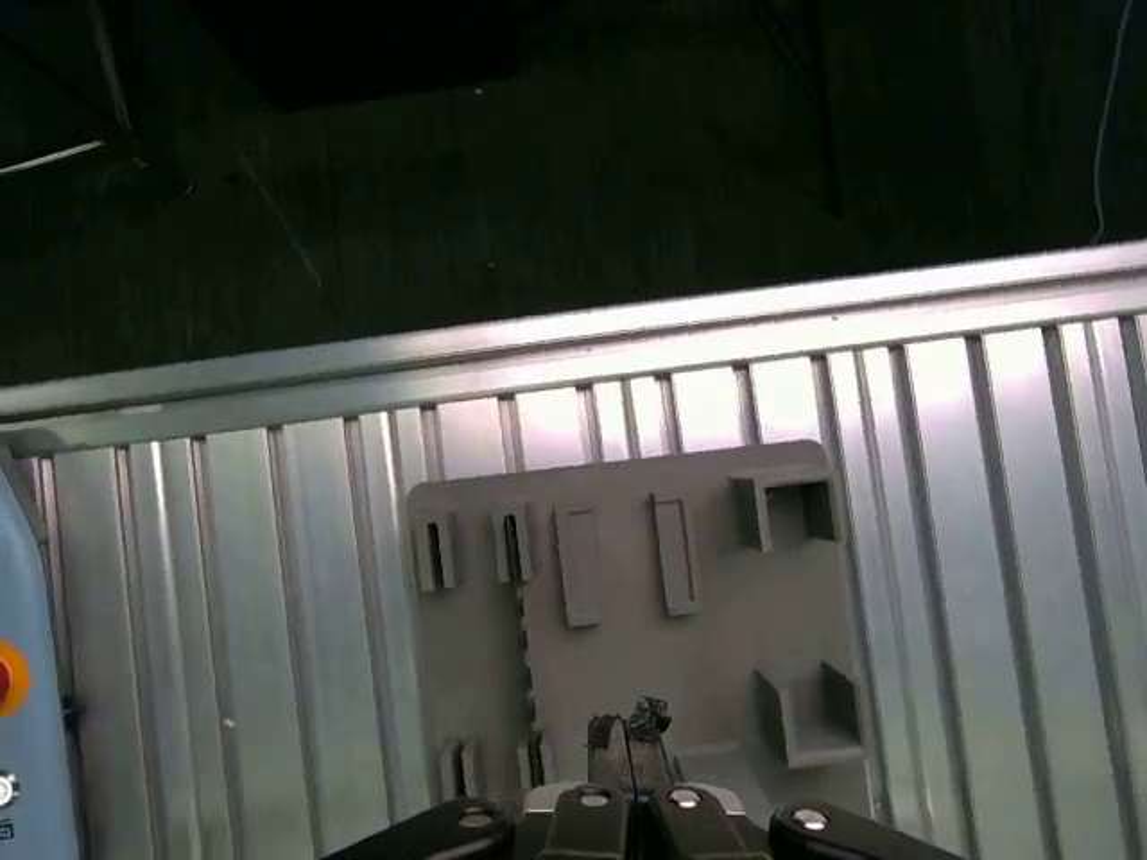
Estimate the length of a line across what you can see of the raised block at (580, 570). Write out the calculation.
Real size ≈ 5.7 cm
Opposite edges: (574, 505), (586, 627)
Size in the image = √((586 - 574)² + (627 - 505)²) = 123 px
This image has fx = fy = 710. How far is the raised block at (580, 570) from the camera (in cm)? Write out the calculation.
Distance = focal length · real size / size in the image = 710 · 5.7 / 123 = 32.9 cm
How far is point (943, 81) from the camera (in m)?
1.179
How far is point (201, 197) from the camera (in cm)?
119.0
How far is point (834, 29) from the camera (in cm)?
119.0
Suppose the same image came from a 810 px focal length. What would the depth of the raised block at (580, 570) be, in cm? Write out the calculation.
Distance = focal length · real size / size in the image = 810 · 5.7 / 123 = 37.5 cm
